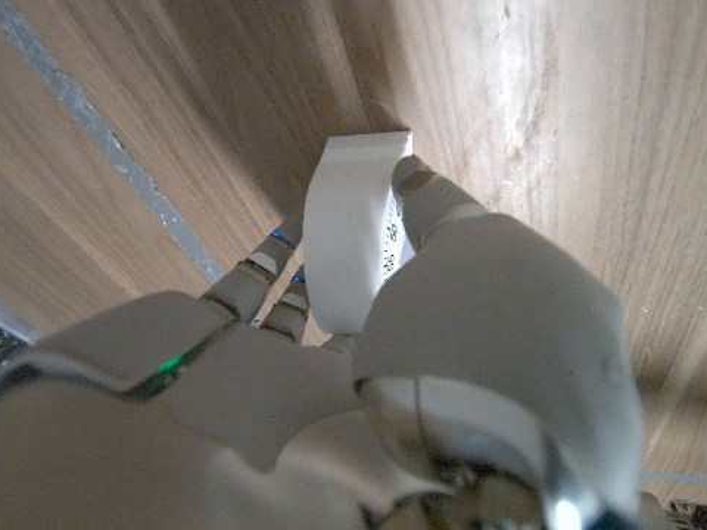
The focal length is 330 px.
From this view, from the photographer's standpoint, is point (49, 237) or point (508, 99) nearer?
point (508, 99)

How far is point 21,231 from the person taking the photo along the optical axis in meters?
0.263

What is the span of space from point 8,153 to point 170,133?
122 mm

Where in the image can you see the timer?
[349, 221]

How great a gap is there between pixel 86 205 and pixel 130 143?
73 mm

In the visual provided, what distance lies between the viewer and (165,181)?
0.217 meters

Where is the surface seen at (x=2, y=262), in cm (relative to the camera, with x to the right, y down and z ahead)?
(-31.5, -0.1, 29.2)

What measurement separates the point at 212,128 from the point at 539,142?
0.179 metres

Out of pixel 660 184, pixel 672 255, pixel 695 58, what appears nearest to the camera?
pixel 695 58

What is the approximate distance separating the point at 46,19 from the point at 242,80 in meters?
0.097

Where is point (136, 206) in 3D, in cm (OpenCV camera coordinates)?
(-15.4, -3.8, 23.3)

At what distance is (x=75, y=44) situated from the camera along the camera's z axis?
0.559 feet

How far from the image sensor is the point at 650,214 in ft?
0.627

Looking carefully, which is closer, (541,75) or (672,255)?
(541,75)

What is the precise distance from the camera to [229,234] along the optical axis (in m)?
0.240

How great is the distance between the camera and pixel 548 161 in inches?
7.05

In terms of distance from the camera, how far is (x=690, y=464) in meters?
0.383

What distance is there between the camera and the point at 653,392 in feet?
0.985
